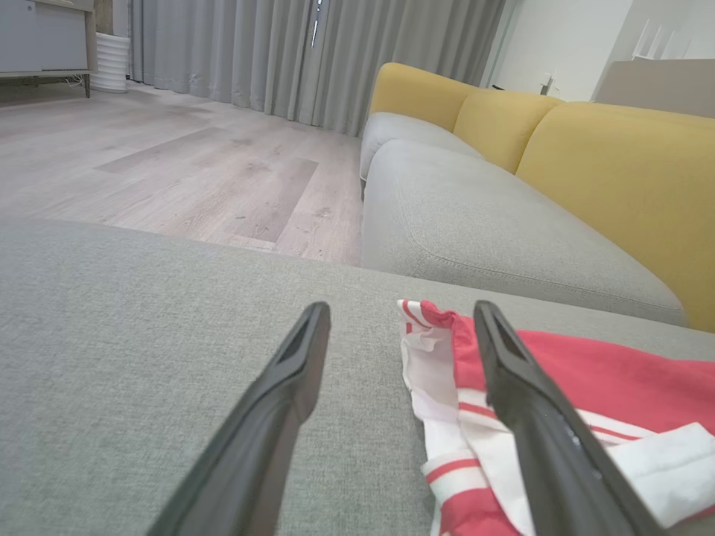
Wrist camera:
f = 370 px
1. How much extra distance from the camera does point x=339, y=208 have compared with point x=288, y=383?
1.54 m.
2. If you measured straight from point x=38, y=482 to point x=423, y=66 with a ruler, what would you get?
3.65 m.
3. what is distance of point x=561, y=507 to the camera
0.05 m.
